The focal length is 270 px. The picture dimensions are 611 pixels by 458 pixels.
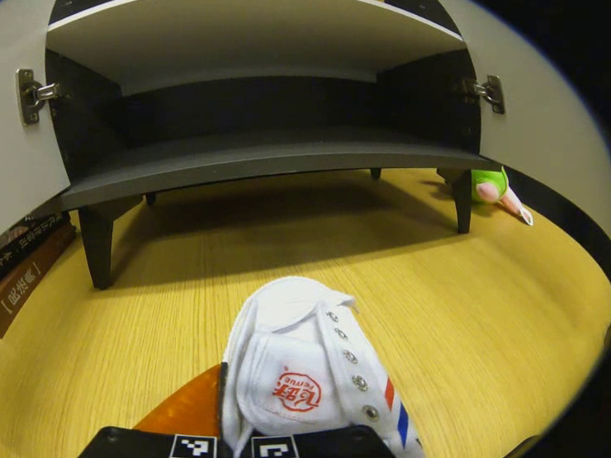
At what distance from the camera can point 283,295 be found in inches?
7.32

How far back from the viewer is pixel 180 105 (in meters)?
0.340

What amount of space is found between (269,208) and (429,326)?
275 mm

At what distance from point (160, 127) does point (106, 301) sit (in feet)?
1.025

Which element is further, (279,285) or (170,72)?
(170,72)

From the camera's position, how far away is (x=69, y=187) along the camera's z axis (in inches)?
5.86

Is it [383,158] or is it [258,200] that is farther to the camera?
[258,200]

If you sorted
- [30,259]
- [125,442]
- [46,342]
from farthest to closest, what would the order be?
1. [30,259]
2. [46,342]
3. [125,442]

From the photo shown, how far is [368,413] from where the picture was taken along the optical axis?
0.091m

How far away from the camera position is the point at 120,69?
0.233m

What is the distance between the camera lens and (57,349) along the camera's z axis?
125 mm

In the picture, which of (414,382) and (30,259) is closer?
(414,382)

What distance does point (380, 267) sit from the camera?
25.1 centimetres

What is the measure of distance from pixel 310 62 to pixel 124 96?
0.302 meters

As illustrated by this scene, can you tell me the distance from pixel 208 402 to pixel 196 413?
0.010m

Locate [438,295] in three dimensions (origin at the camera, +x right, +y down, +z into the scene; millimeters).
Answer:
(124, 62, 213)

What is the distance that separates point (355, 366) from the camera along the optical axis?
0.125 metres

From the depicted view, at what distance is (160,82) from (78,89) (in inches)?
6.76

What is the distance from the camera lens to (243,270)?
24.7 centimetres

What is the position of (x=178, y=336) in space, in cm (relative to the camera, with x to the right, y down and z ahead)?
(-9.3, 9.2, 16.6)

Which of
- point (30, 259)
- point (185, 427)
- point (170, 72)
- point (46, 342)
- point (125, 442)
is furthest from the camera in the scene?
point (170, 72)

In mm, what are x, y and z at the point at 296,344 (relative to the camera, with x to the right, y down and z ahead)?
(-2, 76, 141)

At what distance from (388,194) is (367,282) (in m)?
0.249
